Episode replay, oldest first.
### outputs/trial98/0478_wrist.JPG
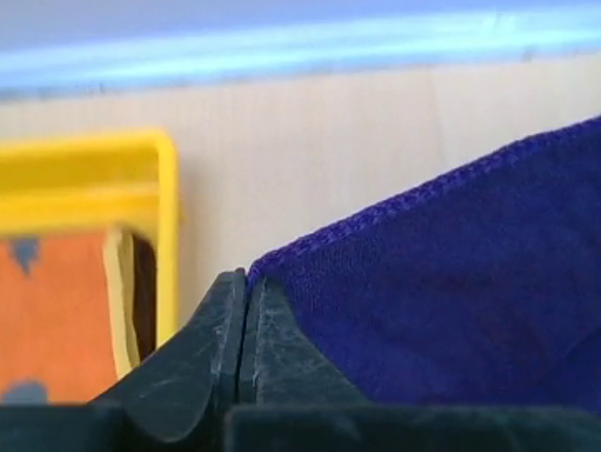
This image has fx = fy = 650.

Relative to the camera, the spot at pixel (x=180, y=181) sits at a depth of 53 centimetres.
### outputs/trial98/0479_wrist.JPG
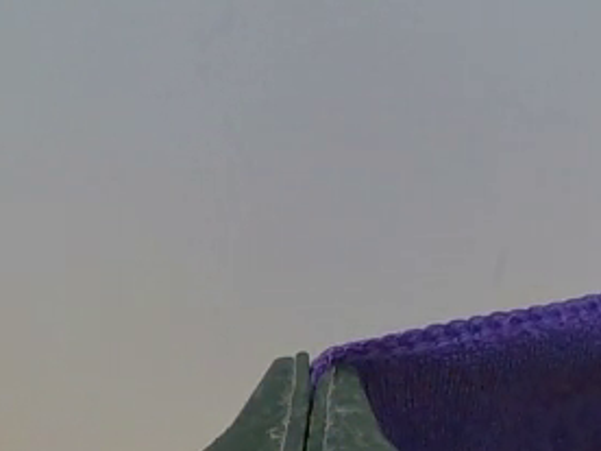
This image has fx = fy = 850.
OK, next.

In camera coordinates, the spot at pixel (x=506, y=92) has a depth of 45 centimetres.
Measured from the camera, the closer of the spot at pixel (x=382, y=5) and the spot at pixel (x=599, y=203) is the spot at pixel (x=382, y=5).
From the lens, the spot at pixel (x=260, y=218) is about 46 centimetres away.
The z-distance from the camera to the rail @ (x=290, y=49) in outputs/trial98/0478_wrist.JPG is 56 centimetres.
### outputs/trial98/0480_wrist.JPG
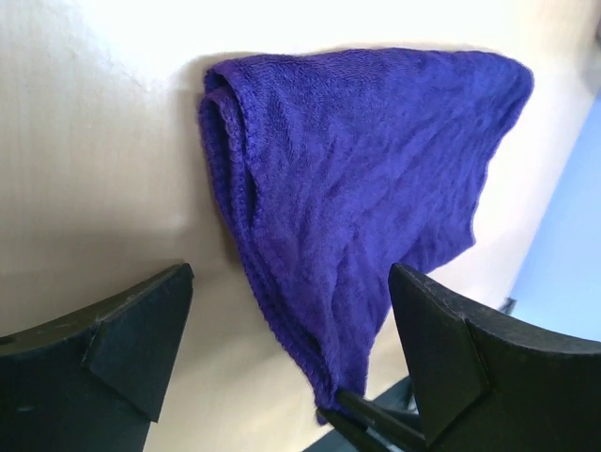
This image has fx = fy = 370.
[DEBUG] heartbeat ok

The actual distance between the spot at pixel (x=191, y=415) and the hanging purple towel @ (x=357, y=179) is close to 15 centimetres.
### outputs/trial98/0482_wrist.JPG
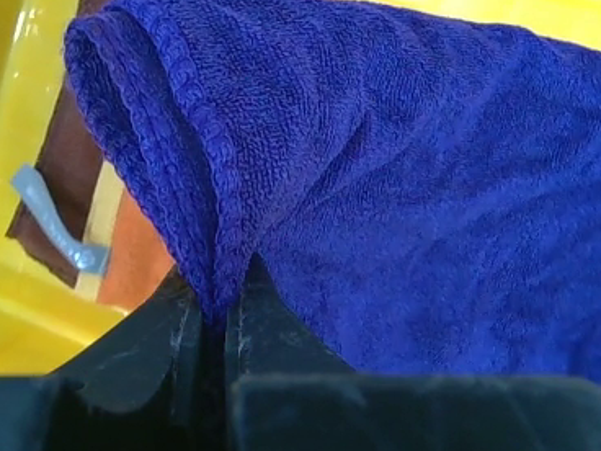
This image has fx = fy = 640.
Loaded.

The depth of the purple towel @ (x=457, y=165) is 21 centimetres.
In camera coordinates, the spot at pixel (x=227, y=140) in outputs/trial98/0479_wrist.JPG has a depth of 43 centimetres.
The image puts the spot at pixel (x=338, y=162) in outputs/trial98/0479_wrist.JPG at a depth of 45 centimetres.
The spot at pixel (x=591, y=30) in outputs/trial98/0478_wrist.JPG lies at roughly 56 centimetres from the camera.
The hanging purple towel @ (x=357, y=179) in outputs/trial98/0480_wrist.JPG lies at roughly 20 centimetres from the camera.
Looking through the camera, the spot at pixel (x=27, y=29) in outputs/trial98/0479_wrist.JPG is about 38 centimetres away.
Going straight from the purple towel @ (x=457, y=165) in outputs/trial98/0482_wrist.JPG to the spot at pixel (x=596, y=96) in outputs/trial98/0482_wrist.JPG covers 6 centimetres.
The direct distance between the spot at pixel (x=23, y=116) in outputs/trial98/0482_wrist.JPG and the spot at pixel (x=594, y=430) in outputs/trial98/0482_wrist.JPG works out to 29 centimetres.
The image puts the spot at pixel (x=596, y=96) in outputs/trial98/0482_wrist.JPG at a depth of 22 centimetres.
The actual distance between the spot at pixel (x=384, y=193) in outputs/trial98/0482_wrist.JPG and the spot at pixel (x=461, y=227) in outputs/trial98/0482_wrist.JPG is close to 4 centimetres.
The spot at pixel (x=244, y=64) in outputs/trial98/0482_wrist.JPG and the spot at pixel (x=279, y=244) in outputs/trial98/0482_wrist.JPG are 6 centimetres apart.
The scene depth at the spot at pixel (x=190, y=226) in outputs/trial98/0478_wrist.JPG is 52 centimetres.
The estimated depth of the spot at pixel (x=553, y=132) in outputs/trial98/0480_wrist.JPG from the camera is 49 centimetres.
